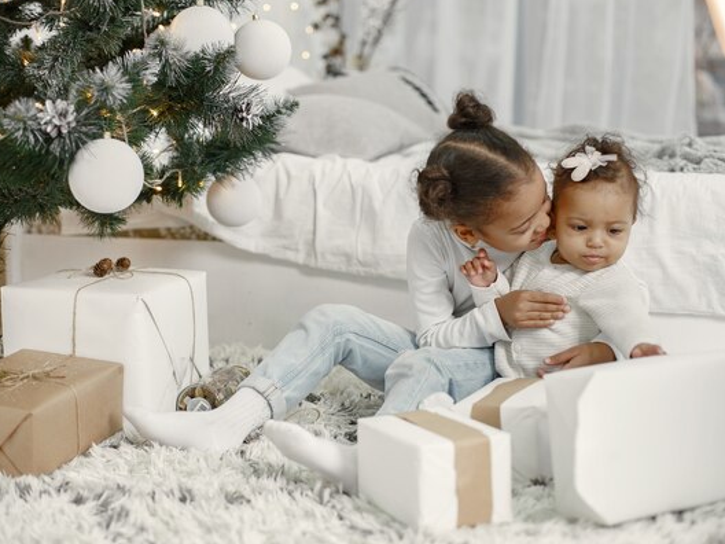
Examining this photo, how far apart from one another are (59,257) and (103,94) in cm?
89

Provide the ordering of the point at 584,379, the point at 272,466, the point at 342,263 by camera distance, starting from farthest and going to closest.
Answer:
the point at 342,263
the point at 272,466
the point at 584,379

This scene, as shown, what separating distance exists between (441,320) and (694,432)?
1.71 feet

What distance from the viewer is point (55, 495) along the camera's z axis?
1182 mm

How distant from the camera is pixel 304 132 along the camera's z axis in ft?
6.69

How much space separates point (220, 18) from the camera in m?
1.45

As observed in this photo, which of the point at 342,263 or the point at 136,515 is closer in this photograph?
the point at 136,515

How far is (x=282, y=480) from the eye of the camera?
123 cm

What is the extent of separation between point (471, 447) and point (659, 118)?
8.82 feet

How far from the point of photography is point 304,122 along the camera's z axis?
2.05 metres

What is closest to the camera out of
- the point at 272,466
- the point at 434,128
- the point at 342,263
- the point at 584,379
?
the point at 584,379

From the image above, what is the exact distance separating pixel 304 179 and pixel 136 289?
57 cm

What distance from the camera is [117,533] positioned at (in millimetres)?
1073

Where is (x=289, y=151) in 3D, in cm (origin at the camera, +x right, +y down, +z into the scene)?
(-16, -26, 203)

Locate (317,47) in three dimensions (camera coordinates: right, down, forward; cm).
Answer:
(-17, -87, 366)

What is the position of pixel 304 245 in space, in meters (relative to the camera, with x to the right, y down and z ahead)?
(-0.12, -0.05, 1.91)

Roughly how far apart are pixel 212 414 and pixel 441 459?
47cm

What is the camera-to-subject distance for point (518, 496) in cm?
116

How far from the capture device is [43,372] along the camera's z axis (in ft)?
4.46

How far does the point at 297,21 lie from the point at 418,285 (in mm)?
2247

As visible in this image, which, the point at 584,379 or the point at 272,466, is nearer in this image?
the point at 584,379

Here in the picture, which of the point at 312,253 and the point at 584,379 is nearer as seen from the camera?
the point at 584,379

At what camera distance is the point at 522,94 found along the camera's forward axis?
3602 millimetres
